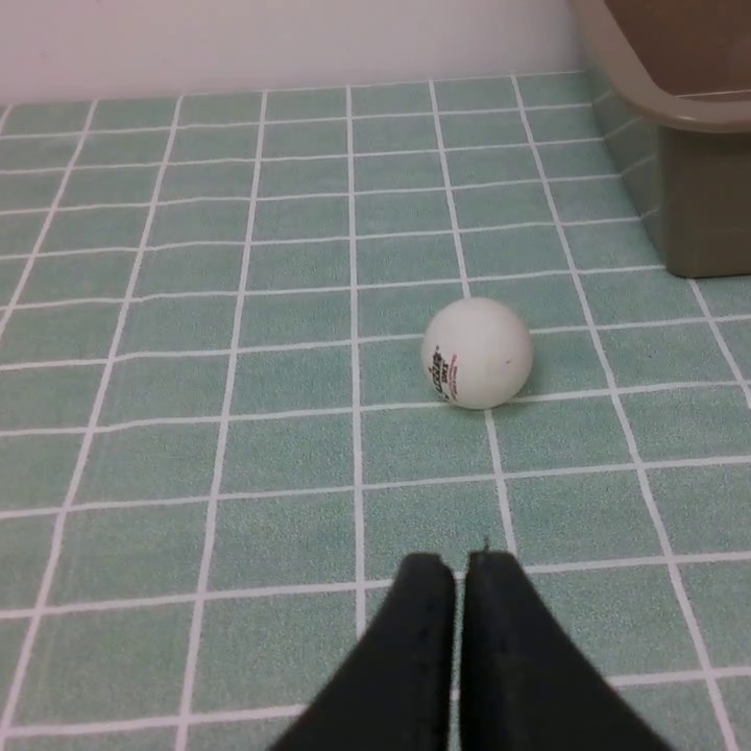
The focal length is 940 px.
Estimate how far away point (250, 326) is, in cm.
37.7
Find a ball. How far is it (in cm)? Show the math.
Pixel: (478, 353)
Edge pixels: (421, 353), (533, 353)
Size in the image = 533 − 421 = 112 px
Physical size ≈ 3.8 cm
Distance from the camera = focal length × physical size / size in the image = 940 × 3.8 / 112 = 31.9 cm
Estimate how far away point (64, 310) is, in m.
0.384
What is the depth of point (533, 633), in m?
0.093
